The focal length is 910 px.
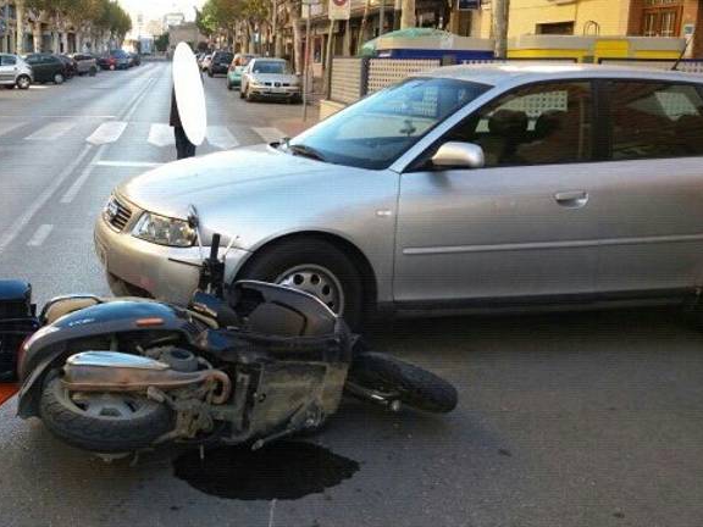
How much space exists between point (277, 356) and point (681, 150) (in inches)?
126

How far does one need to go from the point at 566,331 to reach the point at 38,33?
70535mm

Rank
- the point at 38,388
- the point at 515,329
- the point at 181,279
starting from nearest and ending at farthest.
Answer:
1. the point at 38,388
2. the point at 181,279
3. the point at 515,329

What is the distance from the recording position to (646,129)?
5.63 metres

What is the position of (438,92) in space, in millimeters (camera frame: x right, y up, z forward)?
(547, 1076, 5741)

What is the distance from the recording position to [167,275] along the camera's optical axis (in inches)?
188

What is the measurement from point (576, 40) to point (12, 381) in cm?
1205

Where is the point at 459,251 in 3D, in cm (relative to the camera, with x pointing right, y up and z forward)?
(61, 7, 516)

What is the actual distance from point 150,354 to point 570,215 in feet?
8.98

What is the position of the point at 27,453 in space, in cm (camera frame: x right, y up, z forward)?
(-140, -82, 389)

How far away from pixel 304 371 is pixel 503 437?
3.56 ft

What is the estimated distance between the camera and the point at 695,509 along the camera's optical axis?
3.71 metres

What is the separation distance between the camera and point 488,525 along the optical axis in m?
3.50

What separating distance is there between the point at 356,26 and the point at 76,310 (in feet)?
150

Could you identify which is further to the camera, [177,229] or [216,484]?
[177,229]

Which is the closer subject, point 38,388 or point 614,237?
point 38,388

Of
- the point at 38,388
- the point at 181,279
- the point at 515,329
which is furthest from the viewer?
the point at 515,329

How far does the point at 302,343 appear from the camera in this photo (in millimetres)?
3839

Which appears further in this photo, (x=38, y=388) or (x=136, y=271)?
(x=136, y=271)

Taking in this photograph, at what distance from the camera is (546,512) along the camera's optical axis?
3.62m

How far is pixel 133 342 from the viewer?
12.2 ft

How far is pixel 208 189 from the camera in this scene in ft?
16.5

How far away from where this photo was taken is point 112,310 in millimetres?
3715
